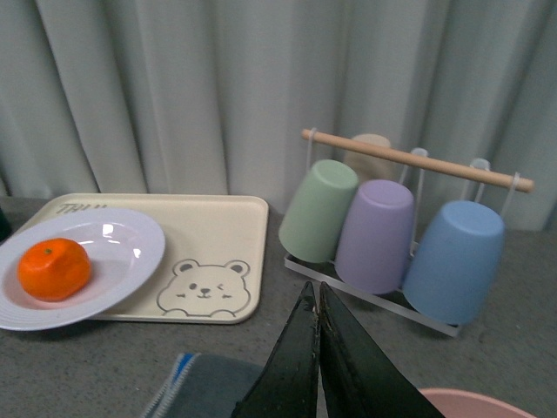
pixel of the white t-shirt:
no white t-shirt in view
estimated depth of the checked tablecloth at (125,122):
not in view
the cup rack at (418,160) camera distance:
0.392 m
